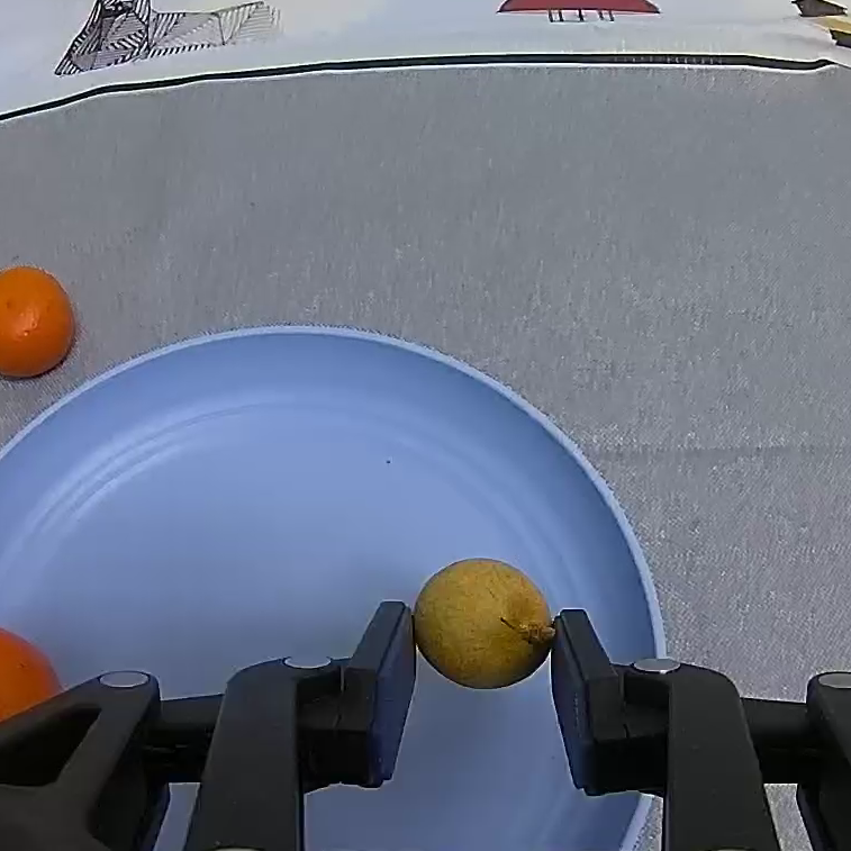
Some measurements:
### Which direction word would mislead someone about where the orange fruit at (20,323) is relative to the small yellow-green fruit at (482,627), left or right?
right

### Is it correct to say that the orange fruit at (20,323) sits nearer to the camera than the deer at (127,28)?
yes

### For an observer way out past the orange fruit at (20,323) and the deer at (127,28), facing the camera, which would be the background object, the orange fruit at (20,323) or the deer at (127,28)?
the orange fruit

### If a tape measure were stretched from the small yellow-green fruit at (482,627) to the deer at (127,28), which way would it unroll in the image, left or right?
left

